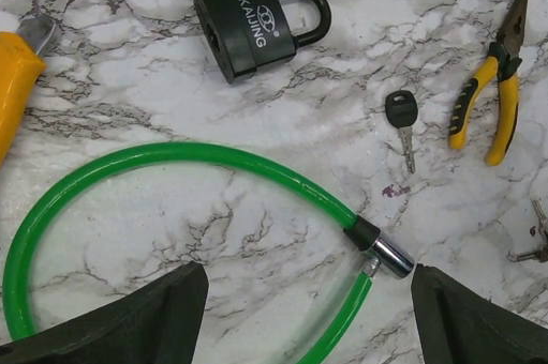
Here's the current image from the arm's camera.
Question: Should the hand be moved left or right to match up with the dark-headed key at (400,111)?
Answer: right

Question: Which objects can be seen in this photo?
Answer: Padlock, cable lock, pliers, keys, part of a yellow-orange tool, dark gripper fingers

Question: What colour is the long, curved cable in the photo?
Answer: The curved cable is bright green.

Question: Distance of the dark-headed key at (400,111) from the lens?
Answer: ~324 mm

Question: Which way is the padlock at (262,27) from the fingertips, left or right, and how far?
Answer: 34 mm to the left

Question: How far ahead of the fingertips, along the gripper's axis, is the pliers at (500,62)?
Answer: ~242 mm

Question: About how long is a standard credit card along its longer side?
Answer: A standard credit card is about 8.6 centimetres long.

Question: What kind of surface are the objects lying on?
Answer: They are lying on a white surface with grey marble-like veining.

